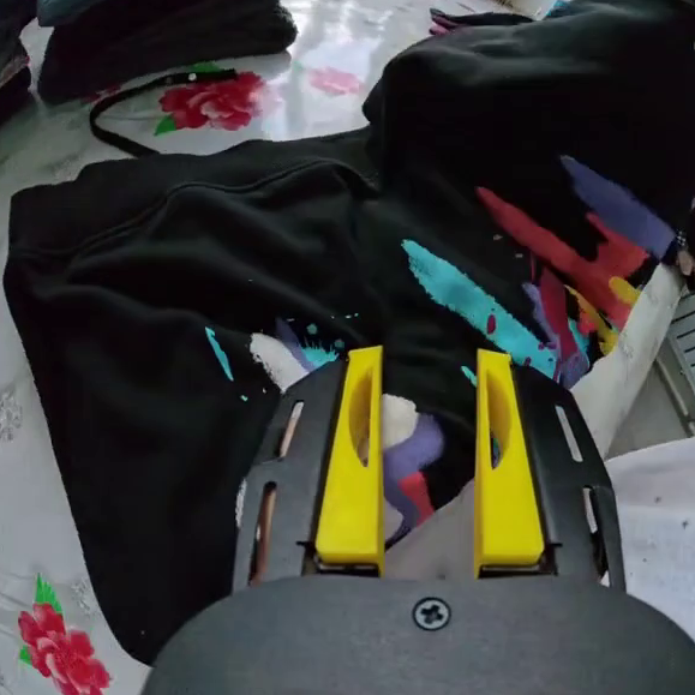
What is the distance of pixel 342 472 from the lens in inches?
3.10

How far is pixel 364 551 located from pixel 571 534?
44 mm

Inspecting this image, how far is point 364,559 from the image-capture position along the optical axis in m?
0.06

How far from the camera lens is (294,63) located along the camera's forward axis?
1.295 ft

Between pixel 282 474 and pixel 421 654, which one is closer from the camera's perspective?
pixel 421 654

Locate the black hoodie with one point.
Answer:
[220, 270]

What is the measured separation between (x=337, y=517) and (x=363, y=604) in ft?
0.07

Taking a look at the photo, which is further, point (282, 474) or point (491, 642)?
point (282, 474)

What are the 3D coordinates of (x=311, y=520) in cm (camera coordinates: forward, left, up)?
(6.8, 0.9, -3.7)

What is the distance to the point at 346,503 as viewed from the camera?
0.07 meters

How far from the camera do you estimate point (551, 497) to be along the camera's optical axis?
0.06 m

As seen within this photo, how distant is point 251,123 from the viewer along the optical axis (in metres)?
0.33

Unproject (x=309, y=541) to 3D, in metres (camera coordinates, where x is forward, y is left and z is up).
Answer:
(0.065, 0.010, -0.040)

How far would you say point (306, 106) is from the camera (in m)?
0.36

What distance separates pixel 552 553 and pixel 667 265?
79.8 centimetres

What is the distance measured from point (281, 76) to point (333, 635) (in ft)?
1.75

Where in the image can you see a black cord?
(97, 111)

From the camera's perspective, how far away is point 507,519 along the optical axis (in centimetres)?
6.1
